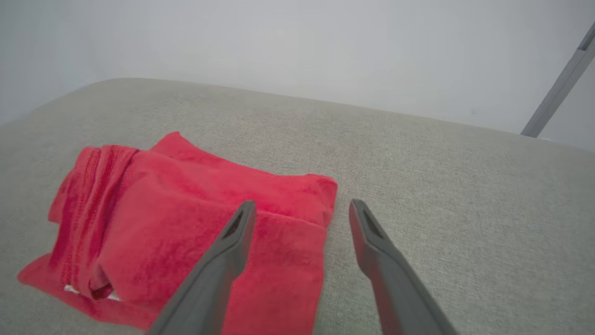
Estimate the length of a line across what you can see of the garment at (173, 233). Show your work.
Physical size ≈ 20.1 cm
Edge pixels: (51, 208), (323, 265)
Size in pixels = √((323 - 51)² + (265 - 208)²) = 278 px
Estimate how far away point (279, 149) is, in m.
0.279
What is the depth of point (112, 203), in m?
0.163
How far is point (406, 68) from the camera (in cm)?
47.9
